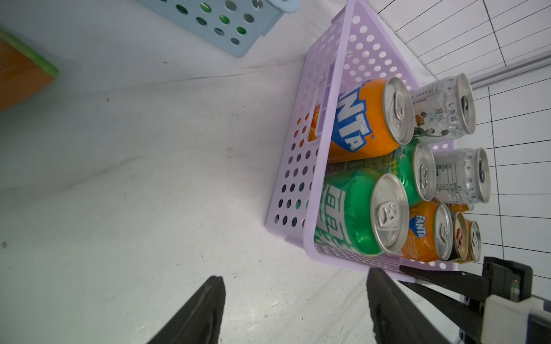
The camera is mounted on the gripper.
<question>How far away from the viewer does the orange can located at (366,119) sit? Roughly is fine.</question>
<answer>7 in</answer>
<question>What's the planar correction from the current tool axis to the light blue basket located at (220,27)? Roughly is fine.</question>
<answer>left: 2 in; up: 5 in</answer>
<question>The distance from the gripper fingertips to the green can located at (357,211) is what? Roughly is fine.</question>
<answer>3 in</answer>
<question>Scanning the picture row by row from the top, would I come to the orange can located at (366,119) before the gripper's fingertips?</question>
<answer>yes</answer>
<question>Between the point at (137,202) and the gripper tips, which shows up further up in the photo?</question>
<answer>the point at (137,202)</answer>
